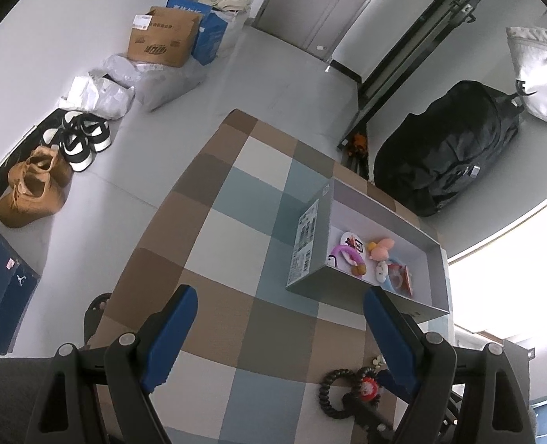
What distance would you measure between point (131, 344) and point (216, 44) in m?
1.416

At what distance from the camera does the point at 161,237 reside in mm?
186

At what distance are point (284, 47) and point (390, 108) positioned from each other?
4.315 feet

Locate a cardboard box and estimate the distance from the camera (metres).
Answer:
[162,38], 0.667 metres

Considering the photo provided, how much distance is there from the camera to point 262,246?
0.225m

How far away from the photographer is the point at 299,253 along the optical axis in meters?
0.220

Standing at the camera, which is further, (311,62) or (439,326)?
(311,62)

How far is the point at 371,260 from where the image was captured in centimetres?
27.6

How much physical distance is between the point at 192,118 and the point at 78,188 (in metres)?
0.522

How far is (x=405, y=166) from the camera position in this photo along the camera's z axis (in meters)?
0.530

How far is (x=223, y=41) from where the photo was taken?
3.501ft

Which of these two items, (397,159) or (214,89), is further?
(214,89)

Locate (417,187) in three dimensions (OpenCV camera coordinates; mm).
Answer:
(353, -88, 514)

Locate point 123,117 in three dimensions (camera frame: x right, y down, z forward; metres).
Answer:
(-0.572, -0.402, 0.727)

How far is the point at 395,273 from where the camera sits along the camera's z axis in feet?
0.868

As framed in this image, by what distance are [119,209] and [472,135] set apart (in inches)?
35.67

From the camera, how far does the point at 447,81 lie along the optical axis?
0.662 meters

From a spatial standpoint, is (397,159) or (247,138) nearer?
(247,138)
